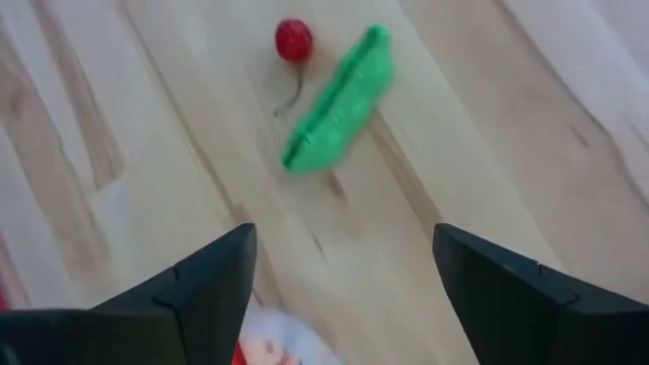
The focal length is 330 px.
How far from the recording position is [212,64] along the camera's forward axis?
23.7 cm

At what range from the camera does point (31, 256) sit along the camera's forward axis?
0.26 metres

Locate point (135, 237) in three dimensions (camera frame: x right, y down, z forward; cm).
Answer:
(-14.0, 4.3, 24.6)

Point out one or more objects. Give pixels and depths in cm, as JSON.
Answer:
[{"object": "pod", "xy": [340, 98], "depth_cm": 19.0}]

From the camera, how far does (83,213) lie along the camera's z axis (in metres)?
0.26

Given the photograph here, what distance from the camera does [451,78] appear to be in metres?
0.20

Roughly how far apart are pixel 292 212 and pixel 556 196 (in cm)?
16.0

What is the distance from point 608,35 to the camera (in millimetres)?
188

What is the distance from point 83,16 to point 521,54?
32.1 centimetres

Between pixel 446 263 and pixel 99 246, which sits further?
pixel 99 246

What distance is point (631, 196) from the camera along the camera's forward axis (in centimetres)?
18.4

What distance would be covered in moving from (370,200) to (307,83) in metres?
0.09

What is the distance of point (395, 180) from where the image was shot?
0.21 metres

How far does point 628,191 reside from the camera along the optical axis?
18.4cm

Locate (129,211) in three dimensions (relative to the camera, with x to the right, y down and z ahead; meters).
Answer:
(-0.146, 0.023, 0.248)

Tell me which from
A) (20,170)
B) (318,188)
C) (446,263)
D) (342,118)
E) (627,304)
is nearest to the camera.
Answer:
(627,304)

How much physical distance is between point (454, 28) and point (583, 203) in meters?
0.13

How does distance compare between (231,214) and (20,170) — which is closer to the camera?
(231,214)
